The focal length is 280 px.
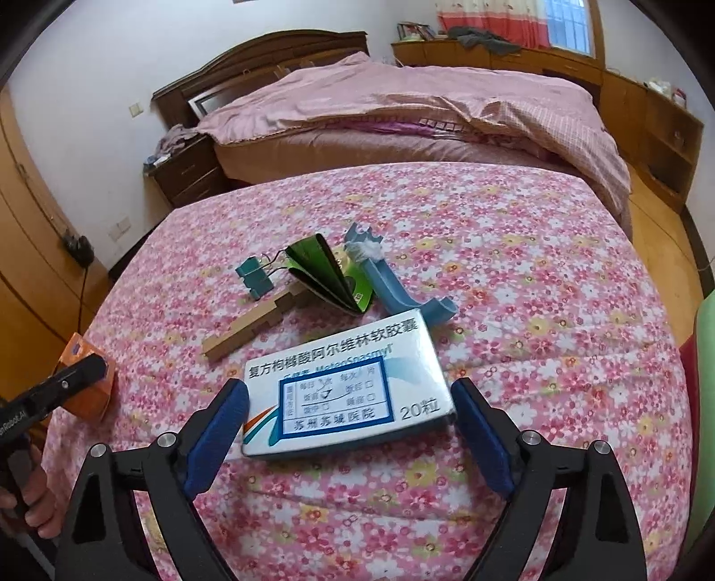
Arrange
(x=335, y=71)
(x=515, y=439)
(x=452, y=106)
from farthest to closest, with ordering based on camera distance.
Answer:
(x=335, y=71) > (x=452, y=106) > (x=515, y=439)

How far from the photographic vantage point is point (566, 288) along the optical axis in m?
0.126

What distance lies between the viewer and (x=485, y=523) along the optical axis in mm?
72

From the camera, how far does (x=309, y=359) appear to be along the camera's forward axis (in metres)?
0.116

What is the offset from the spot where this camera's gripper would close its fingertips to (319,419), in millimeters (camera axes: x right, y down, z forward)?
(-13, 7, -31)

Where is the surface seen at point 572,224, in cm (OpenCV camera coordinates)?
(17.0, -6.3, 15.5)

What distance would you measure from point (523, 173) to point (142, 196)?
2.011 meters

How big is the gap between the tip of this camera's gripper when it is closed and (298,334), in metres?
0.042

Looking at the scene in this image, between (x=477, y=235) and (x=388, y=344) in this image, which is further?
(x=477, y=235)

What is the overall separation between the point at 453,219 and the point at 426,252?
1.71 inches

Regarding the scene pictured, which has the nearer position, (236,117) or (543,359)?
(543,359)

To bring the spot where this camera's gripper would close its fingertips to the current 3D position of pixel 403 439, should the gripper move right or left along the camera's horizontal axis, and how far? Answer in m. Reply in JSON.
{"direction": "right", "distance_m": 0.020}

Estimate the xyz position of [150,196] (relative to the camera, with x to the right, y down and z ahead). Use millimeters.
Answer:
(-1349, -734, 1381)

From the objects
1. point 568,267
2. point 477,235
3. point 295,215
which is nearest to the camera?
point 568,267

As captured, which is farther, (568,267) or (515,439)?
(568,267)

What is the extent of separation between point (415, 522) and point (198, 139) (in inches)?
69.59

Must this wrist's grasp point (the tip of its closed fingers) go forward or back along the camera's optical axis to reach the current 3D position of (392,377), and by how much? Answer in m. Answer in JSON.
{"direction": "back", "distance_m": 0.027}

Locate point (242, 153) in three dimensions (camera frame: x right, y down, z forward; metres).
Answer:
(-0.532, -0.740, 1.125)

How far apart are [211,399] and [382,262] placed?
123mm

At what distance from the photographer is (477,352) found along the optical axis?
0.119 m

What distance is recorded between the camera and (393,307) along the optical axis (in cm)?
13.6

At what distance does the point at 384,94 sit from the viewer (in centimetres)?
64.8

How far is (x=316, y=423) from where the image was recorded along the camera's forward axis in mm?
97

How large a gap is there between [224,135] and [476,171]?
1.481 metres

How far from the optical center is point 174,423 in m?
0.129

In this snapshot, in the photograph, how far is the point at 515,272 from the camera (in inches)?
5.59

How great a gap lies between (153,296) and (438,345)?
25.0 cm
